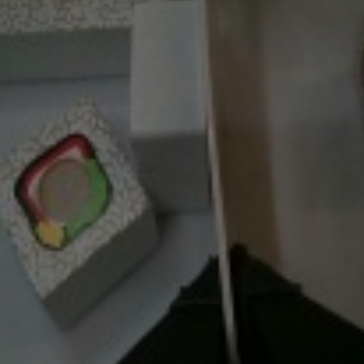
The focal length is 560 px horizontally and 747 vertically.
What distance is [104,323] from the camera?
0.572ft

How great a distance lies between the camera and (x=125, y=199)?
0.162 m

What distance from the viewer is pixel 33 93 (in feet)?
0.681

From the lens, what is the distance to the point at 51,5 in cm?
19.2

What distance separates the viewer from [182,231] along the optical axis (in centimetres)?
18.3

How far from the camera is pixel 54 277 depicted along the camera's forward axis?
0.156m

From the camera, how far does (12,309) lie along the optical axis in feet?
0.588

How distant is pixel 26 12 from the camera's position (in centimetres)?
19.3

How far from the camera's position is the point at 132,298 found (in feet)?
0.578
